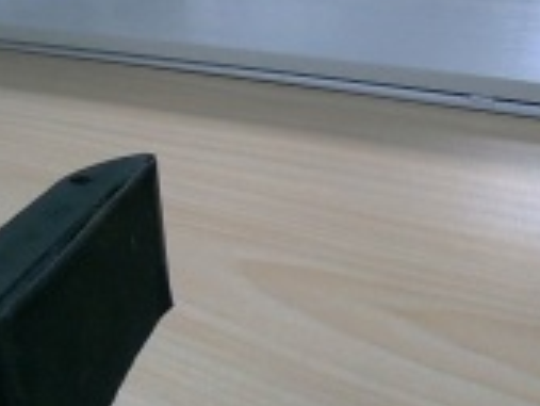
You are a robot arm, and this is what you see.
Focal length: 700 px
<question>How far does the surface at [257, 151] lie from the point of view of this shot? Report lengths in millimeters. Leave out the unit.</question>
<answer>272</answer>
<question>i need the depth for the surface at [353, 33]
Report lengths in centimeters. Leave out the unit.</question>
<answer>33.7</answer>
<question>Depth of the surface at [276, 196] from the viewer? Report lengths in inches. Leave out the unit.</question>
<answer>9.6</answer>
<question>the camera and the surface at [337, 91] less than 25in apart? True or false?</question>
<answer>True</answer>
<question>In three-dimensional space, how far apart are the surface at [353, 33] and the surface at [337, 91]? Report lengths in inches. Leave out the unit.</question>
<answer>1.8</answer>
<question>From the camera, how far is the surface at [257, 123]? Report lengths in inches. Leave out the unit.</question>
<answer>11.5</answer>
